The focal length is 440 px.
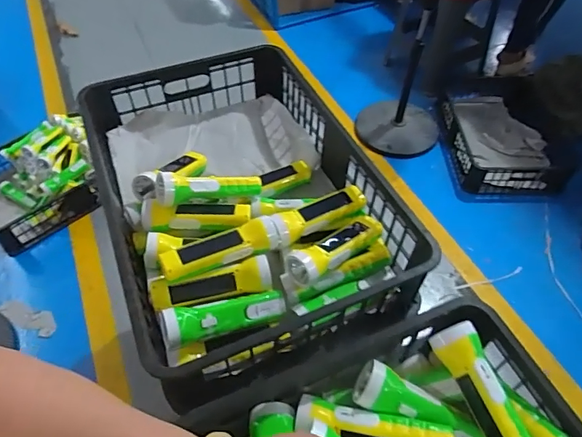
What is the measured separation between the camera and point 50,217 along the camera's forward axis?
1.63 metres

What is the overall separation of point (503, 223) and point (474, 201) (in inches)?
5.79

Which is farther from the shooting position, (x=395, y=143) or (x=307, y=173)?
(x=395, y=143)

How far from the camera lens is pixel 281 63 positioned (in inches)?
35.96

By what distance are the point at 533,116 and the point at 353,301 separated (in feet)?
6.82

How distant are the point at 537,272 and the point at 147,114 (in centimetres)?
151.0

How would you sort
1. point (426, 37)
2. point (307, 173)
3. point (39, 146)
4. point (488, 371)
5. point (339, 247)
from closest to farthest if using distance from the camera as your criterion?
point (488, 371), point (339, 247), point (307, 173), point (39, 146), point (426, 37)

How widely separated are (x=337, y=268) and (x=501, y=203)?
4.620ft

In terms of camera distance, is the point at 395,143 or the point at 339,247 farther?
the point at 395,143

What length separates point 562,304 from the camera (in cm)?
156.3

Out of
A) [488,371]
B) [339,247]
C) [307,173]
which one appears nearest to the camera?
[488,371]

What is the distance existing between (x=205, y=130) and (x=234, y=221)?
0.33m

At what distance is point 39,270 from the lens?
1.65 metres

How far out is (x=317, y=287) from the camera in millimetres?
668

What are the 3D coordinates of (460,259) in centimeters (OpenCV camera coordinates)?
(62.6, 15.1, 160.7)

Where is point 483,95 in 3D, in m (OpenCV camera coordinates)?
(0.989, -0.630, 2.234)

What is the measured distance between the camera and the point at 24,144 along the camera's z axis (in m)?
1.69

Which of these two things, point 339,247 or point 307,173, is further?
point 307,173

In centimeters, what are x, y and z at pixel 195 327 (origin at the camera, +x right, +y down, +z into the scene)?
(-12.6, 14.3, 57.4)

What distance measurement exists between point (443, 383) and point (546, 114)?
2074mm

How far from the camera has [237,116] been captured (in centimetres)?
97.4

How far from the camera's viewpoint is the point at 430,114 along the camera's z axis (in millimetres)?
2130

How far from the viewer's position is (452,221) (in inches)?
74.21
